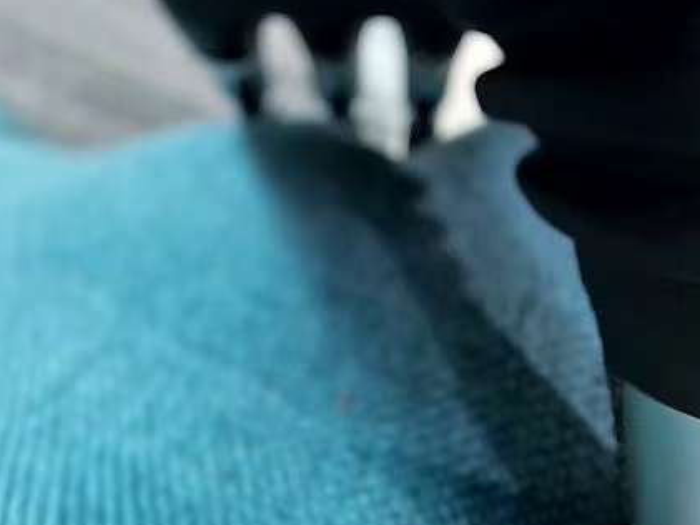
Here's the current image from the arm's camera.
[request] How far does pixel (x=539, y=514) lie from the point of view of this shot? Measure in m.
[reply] ~0.082 m
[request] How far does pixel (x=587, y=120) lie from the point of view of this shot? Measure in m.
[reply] ~0.055 m
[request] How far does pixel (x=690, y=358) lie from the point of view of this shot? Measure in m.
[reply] ~0.060 m
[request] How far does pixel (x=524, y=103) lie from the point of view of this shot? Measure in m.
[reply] ~0.062 m
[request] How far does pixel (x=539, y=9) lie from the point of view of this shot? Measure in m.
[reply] ~0.057 m
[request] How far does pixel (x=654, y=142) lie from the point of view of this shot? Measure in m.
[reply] ~0.051 m
